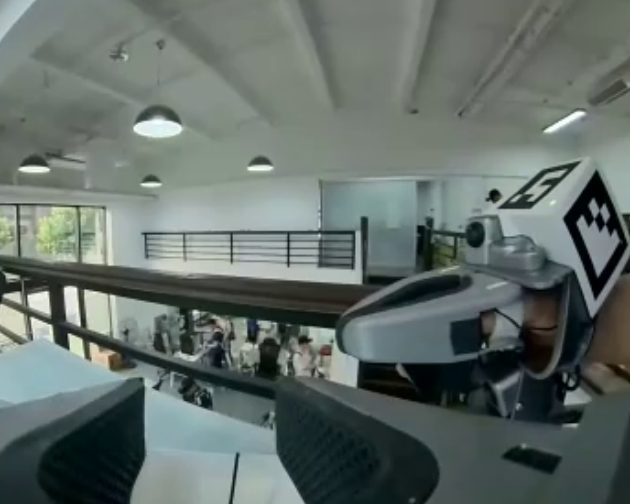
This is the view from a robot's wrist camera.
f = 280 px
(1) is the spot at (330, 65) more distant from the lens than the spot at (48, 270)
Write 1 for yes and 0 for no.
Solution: 1
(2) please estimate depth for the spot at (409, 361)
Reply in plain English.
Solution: The spot at (409, 361) sits about 0.16 meters away.
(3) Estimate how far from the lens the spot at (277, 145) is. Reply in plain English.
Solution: About 6.20 meters from the camera.
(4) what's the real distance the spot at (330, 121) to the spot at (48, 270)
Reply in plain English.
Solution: 6.31 meters
